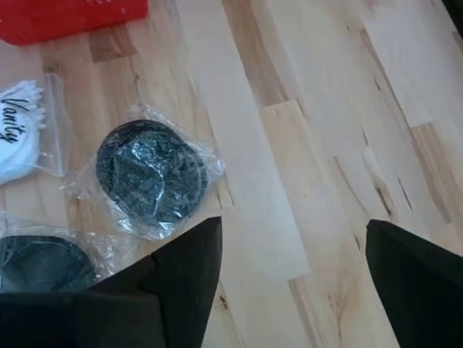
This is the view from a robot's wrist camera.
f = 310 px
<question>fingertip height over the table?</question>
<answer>15.0 cm</answer>
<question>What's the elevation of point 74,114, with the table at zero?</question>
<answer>0.0 cm</answer>
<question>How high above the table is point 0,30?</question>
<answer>2.8 cm</answer>
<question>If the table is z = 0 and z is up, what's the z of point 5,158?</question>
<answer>2.6 cm</answer>
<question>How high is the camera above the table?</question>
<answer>25.9 cm</answer>
